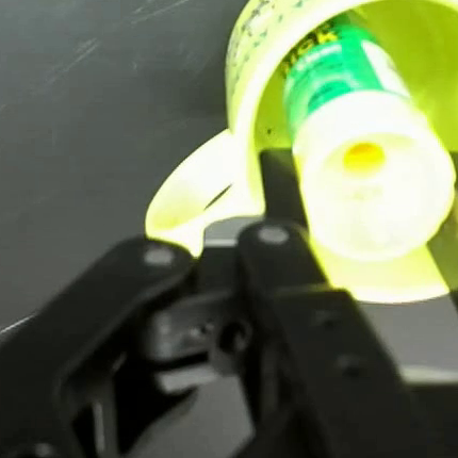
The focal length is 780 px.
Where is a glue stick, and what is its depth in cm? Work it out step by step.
Pixel: (376, 169)
Edges: (294, 154), (427, 121)
Size in the image = sqrt((427 - 294)**2 + (154 - 121)**2) = 137 px
True size ~ 2.8 cm
Depth = focal length * true size / size in the image = 780 * 2.8 / 137 = 15.9 cm
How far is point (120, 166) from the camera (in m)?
0.299
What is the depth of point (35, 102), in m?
0.290
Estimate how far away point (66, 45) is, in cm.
28.4
